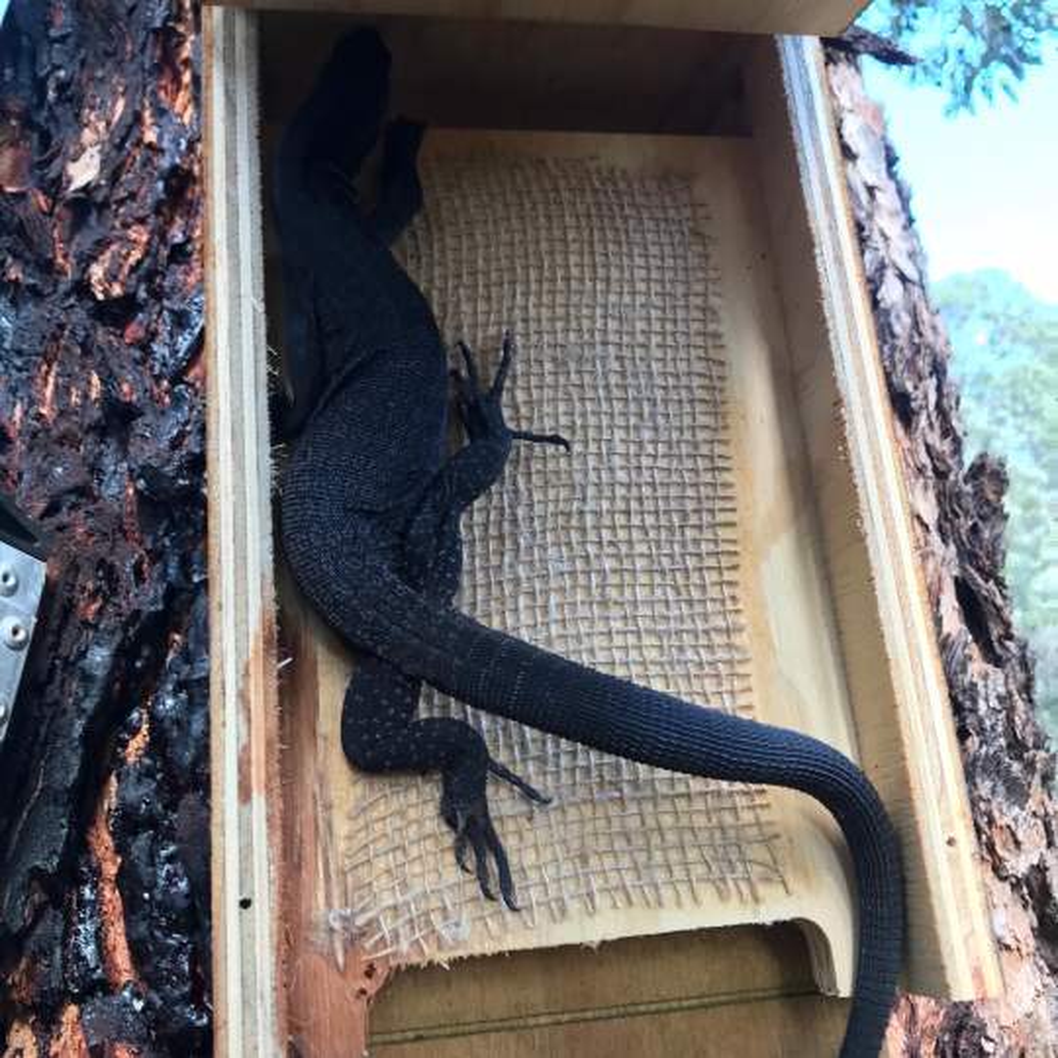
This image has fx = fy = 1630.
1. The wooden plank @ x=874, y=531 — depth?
around 66.6 cm
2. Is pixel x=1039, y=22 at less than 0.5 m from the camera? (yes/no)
no
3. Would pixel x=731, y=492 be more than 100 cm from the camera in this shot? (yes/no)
no
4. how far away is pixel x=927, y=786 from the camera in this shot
around 64.7 cm
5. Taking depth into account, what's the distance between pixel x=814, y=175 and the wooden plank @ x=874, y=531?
around 15.4 cm
